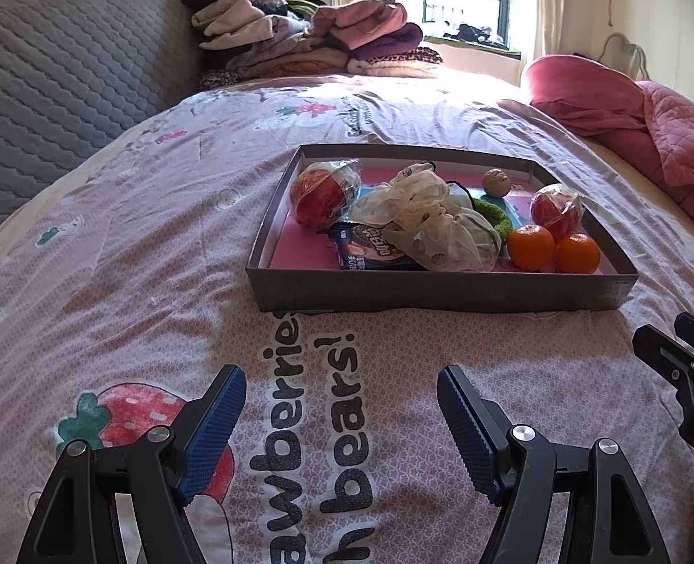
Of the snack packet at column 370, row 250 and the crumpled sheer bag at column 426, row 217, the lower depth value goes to the crumpled sheer bag.
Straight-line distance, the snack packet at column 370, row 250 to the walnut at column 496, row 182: nineteen centimetres.
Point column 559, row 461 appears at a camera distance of six centimetres.
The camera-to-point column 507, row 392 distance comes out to fourteen centimetres.
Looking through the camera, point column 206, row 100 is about sixty-seven centimetres away.
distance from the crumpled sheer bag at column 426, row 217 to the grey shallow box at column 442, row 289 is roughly four centimetres
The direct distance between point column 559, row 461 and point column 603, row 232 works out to twenty-six centimetres.
